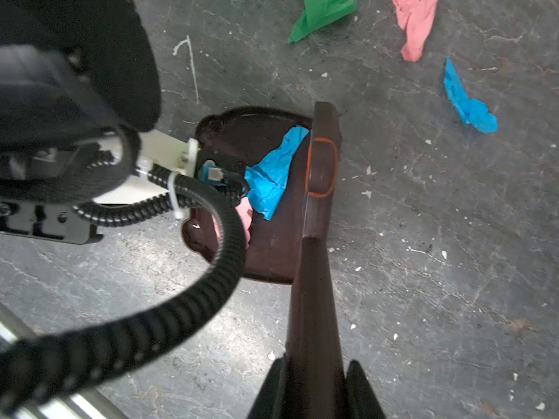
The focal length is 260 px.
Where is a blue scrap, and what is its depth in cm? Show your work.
Pixel: (274, 177)
Edges: (252, 207), (289, 130)
Size in the image = sqrt((289 - 252)^2 + (207 - 130)^2) = 85 px
True size: about 8.8 cm
Distance from the camera = focal length * true size / size in the image = 260 * 8.8 / 85 = 26.9 cm
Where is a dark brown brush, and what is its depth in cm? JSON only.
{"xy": [318, 181], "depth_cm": 15.2}
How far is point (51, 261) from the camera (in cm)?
28.5
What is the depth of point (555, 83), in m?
0.31
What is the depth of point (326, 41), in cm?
29.6
